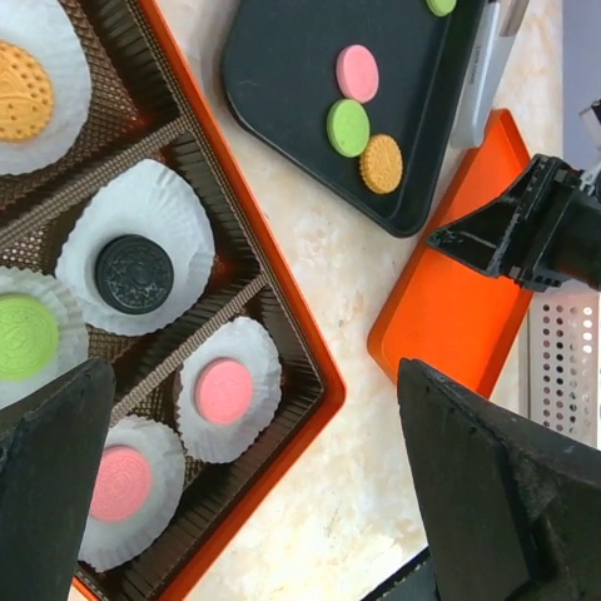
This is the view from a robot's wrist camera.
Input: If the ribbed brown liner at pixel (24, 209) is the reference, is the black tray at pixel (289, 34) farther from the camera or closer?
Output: farther
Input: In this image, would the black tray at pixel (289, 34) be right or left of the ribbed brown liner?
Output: right
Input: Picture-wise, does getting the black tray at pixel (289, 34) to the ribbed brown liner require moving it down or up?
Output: down
